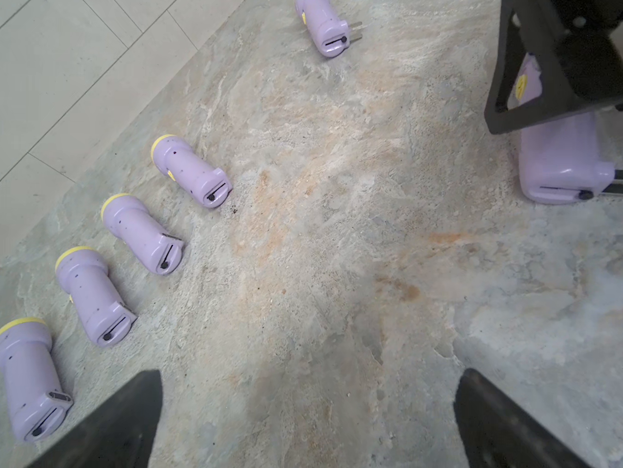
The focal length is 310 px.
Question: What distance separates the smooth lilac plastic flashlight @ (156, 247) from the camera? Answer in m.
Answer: 0.286m.

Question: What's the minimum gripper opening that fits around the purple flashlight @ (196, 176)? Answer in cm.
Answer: 3.3cm.

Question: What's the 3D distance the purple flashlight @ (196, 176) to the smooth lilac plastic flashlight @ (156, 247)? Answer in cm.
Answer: 7.3cm.

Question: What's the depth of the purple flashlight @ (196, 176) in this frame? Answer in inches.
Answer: 12.1in.

